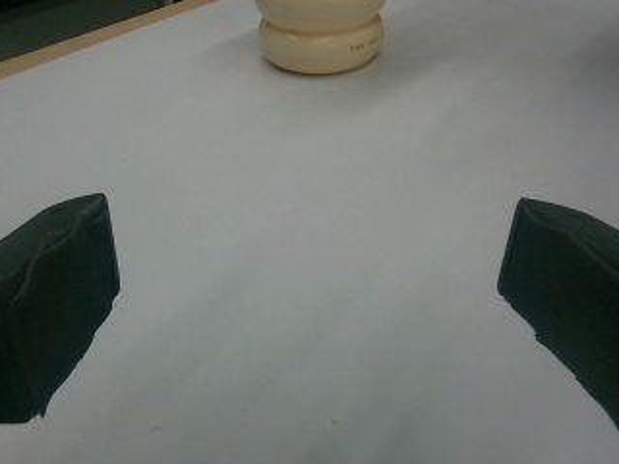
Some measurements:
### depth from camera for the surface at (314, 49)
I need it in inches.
12.4 inches

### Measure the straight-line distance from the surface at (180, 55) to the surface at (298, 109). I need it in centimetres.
15.3 centimetres

